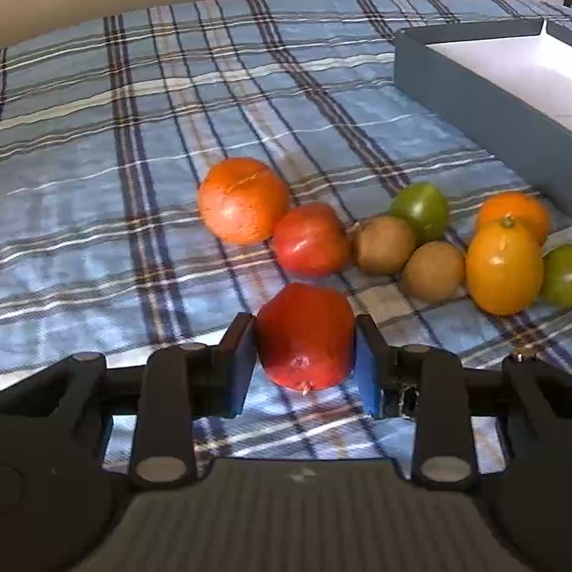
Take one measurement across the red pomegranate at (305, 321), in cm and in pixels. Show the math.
Actual size ≈ 3.4 cm
Opposite edges: (305, 283), (305, 393)
Apparent size = 393 - 283 = 110 px
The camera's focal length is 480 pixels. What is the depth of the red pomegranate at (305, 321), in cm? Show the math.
Distance from the camera = focal length × actual size / apparent size = 480 × 3.4 / 110 = 14.8 cm
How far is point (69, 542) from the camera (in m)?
0.04
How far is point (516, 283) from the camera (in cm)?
16.5
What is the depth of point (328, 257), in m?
0.18
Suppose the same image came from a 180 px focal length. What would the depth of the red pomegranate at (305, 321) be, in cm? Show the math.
Distance from the camera = focal length × actual size / apparent size = 180 × 3.4 / 110 = 5.6 cm
